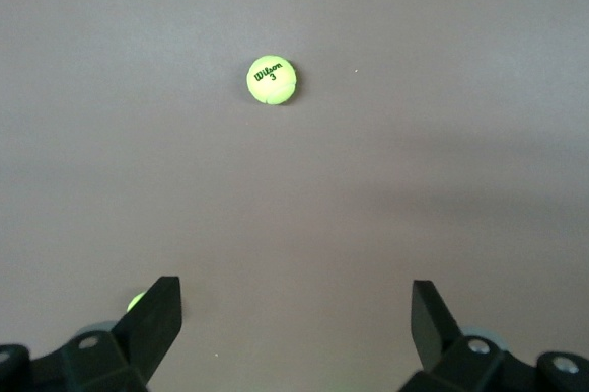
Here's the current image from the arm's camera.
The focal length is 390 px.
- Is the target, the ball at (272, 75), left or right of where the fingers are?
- left
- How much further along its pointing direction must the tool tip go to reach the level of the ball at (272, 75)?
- 384 mm
